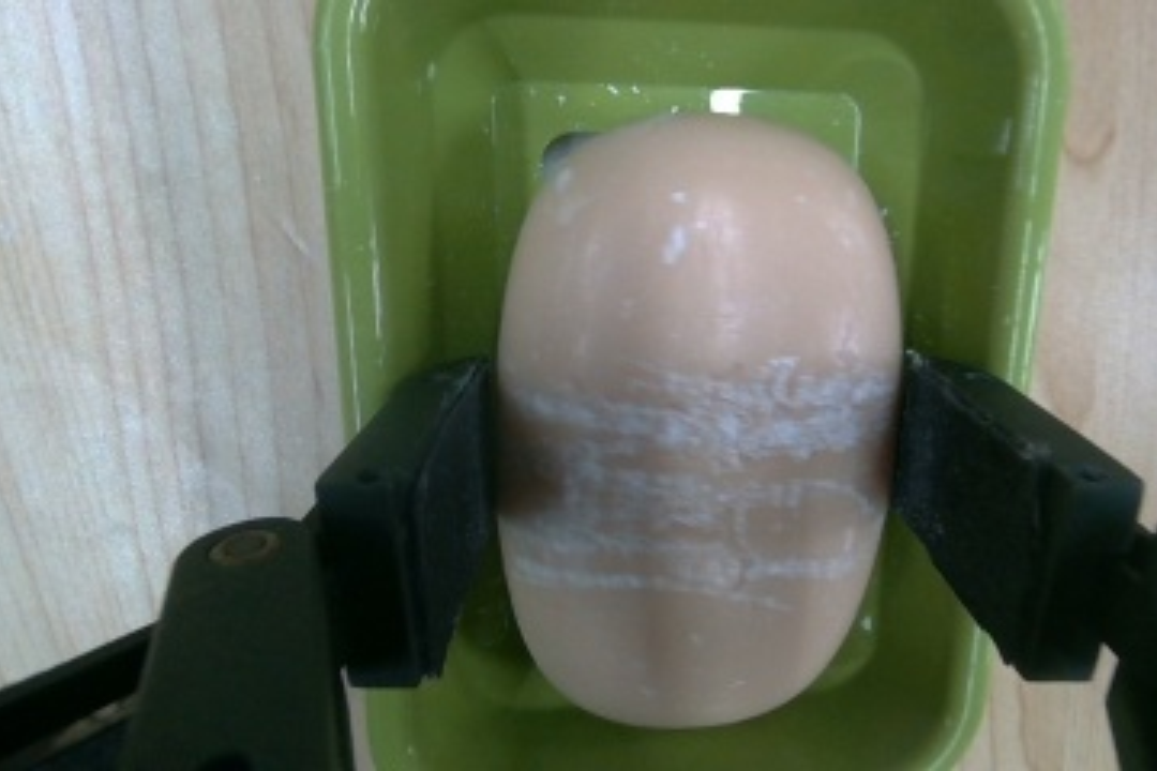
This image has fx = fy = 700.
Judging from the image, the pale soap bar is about 2.9 inches long.
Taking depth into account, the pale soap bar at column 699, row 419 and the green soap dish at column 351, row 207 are 1.9 inches apart.
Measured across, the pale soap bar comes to 1.8 inches.
